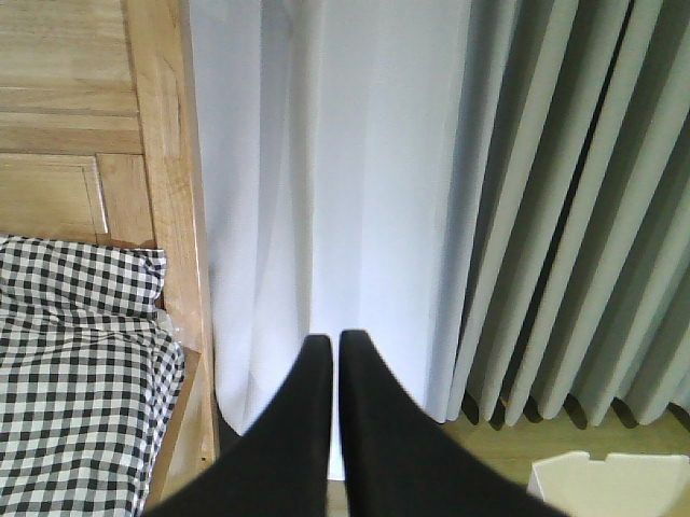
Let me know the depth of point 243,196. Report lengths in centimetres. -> 90
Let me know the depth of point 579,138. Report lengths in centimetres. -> 94
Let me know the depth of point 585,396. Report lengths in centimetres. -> 132
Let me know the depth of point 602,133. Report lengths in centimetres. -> 93
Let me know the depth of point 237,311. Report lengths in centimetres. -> 95
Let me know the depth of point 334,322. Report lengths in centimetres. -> 94
